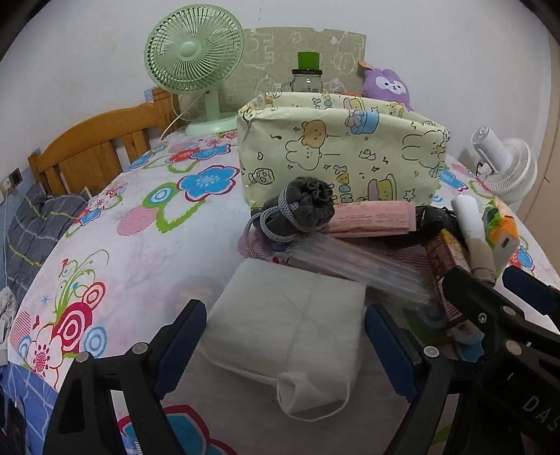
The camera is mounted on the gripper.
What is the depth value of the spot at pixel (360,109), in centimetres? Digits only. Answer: 27.9
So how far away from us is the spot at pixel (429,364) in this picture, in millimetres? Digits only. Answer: 55
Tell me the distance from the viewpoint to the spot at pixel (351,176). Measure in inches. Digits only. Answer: 7.7
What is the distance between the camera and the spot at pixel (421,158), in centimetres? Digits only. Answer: 17.6
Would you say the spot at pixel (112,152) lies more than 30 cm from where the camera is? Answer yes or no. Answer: Yes
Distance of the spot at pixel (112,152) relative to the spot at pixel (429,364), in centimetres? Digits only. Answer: 95.8
